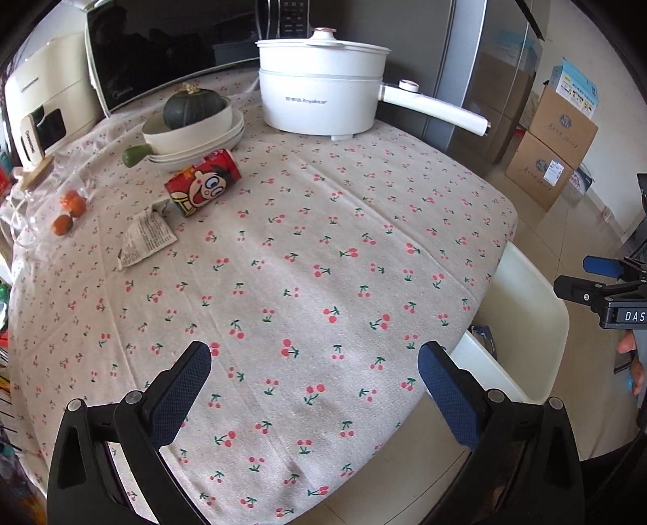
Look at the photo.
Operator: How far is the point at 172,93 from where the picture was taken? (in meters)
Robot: 0.337
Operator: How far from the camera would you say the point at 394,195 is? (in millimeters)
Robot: 295
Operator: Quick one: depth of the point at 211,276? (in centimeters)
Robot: 22.4
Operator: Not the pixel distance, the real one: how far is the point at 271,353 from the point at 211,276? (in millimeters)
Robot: 97
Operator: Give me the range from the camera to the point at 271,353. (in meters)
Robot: 0.186
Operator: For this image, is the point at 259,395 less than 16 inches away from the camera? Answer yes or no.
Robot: yes
